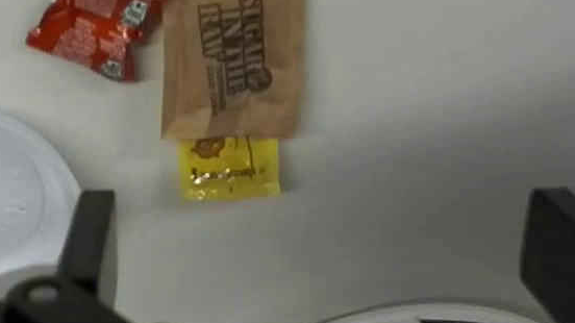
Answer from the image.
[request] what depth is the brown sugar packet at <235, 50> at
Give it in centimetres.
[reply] approximately 25.7 centimetres
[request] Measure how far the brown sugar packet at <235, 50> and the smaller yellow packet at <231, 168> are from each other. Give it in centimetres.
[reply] approximately 4.7 centimetres
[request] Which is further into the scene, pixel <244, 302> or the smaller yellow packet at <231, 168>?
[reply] pixel <244, 302>
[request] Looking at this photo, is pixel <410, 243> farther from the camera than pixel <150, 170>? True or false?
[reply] true
